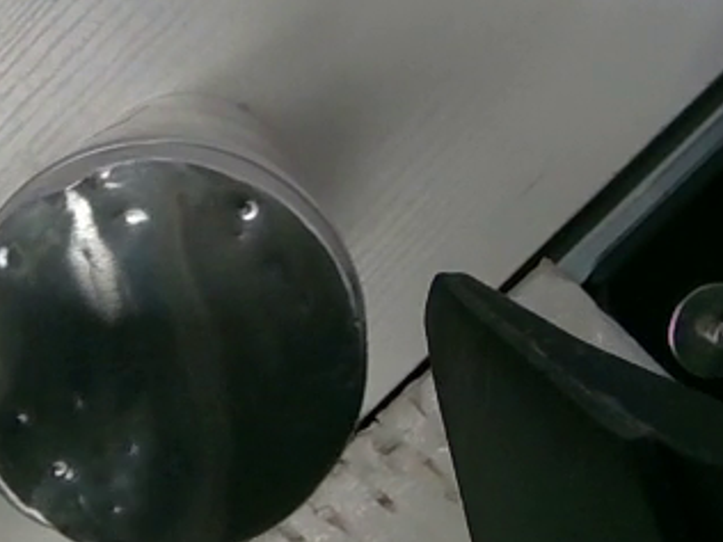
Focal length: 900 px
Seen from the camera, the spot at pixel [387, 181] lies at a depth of 26.5 cm.
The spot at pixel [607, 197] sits 27.7 cm from the camera.
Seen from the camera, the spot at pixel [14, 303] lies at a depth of 11.6 cm.
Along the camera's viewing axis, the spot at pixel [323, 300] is 12.5 cm out.
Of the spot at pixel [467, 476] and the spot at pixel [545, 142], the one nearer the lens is the spot at pixel [467, 476].
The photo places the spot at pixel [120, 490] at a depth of 12.4 cm.
